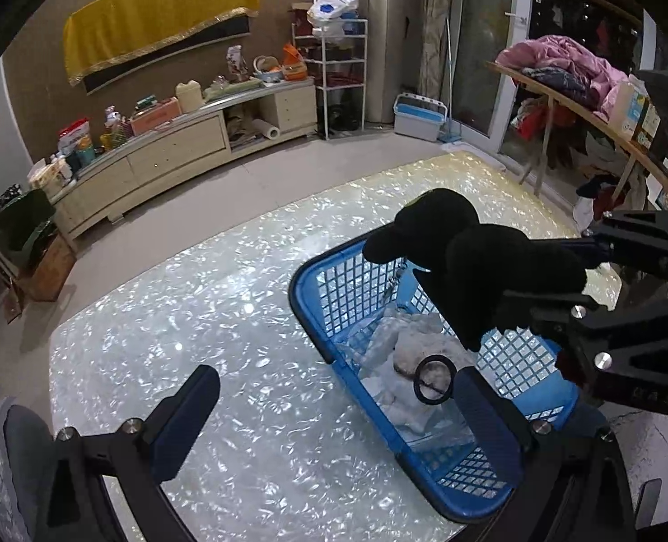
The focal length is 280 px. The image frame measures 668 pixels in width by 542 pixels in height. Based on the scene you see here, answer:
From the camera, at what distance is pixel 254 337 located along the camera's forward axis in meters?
0.350

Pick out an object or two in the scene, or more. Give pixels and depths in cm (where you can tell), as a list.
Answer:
- white fluffy toy [416,349]: 26.3 cm
- blue basket [326,317]
- shiny table [222,326]: 35.9 cm

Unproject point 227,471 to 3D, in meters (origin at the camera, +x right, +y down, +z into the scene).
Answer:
(-0.123, 0.227, 0.237)

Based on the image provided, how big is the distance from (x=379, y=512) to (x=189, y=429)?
0.858 ft

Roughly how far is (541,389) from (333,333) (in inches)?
10.03

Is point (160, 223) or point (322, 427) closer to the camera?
point (322, 427)

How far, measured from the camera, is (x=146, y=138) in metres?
1.046

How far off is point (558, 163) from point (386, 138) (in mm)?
1192

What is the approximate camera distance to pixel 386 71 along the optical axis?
149.3 cm

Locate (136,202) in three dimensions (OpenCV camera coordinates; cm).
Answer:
(-111.2, -40.5, 123.6)

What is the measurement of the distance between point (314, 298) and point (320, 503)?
0.227 meters

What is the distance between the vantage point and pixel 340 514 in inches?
8.22

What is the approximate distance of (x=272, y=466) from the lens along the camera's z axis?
0.804ft

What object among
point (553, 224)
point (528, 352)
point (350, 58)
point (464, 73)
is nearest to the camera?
point (528, 352)

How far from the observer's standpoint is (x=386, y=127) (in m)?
1.779

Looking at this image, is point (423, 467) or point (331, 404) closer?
point (423, 467)

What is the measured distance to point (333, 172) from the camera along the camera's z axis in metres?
1.411

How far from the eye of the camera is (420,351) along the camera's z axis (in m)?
0.260
